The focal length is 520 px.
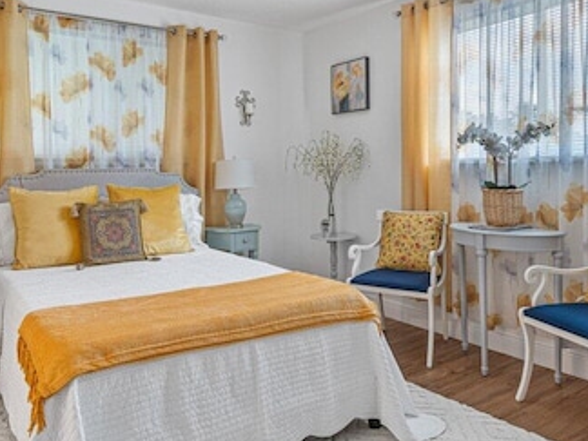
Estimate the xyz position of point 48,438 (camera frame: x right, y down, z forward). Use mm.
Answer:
(-813, 711, 1761)

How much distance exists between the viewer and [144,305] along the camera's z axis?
2.26 metres

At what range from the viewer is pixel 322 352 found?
7.69 ft

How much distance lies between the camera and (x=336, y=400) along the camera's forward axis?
7.88 ft

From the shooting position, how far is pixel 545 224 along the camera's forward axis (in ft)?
11.1

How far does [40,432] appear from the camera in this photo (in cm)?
175

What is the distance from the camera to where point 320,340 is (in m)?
2.34

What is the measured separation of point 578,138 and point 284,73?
2.86m

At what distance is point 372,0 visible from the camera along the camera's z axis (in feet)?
14.2

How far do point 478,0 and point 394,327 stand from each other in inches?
101

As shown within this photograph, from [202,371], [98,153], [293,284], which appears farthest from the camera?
[98,153]

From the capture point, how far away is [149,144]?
14.1 feet

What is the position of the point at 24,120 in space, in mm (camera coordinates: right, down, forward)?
(-1940, -724, 3647)

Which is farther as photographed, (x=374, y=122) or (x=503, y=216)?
(x=374, y=122)

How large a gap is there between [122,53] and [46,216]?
1584 millimetres

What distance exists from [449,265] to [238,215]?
177 centimetres

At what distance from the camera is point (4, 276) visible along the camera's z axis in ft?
9.75

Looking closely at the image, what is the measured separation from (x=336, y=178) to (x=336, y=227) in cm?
47

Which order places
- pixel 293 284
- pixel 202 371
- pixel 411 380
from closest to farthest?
pixel 202 371 < pixel 293 284 < pixel 411 380

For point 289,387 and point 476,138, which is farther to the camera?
point 476,138

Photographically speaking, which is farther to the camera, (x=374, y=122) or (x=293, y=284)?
(x=374, y=122)

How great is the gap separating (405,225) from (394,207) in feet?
2.00

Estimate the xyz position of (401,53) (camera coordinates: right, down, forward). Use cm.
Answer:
(86, -135, 409)
